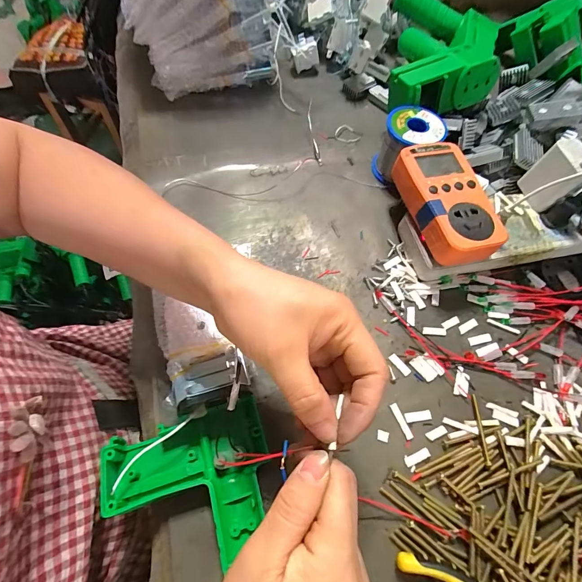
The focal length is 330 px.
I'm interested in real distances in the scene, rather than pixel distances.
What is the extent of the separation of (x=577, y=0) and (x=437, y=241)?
421 mm

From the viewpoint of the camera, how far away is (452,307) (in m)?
0.337

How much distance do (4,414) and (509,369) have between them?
38.2cm

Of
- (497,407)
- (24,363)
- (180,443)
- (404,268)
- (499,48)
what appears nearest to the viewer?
(24,363)

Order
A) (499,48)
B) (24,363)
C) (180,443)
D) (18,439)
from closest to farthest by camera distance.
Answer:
(18,439), (24,363), (180,443), (499,48)

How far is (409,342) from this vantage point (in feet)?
1.041

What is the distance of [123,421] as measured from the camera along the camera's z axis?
307 millimetres

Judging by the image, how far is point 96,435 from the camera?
26.8 cm

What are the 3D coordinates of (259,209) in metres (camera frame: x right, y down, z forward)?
(-0.035, -0.092, 0.370)

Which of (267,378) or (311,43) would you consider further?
(311,43)

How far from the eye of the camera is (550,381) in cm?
30.9

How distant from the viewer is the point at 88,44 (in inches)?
22.95

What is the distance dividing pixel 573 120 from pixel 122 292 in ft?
3.145

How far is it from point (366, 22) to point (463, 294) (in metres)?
0.422

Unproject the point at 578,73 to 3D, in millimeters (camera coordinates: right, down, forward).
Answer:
(349, -264, 403)

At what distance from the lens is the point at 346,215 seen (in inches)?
14.90

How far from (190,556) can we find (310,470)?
0.147 m

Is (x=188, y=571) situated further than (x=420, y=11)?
No

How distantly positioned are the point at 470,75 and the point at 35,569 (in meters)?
0.575

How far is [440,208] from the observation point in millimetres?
308

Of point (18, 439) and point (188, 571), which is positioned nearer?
point (18, 439)

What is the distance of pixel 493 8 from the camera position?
0.626 meters

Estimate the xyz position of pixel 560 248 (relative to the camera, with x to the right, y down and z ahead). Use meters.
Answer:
(0.277, -0.044, 0.342)
